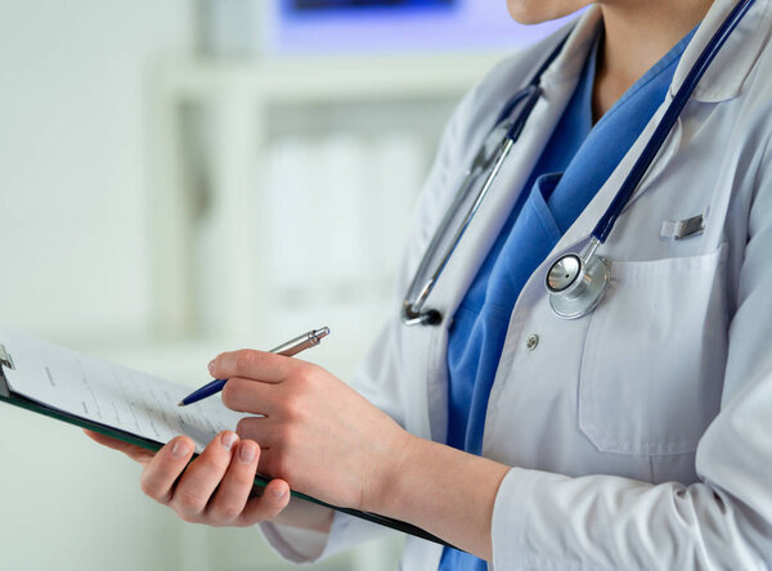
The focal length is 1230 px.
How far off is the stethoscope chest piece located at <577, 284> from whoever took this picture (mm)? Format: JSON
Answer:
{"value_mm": 876}
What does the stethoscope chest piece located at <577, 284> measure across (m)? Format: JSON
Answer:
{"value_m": 0.04}
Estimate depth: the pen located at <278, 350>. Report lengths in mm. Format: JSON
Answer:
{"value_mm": 942}
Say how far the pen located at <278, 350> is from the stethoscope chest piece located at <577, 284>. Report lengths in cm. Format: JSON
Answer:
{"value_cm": 23}
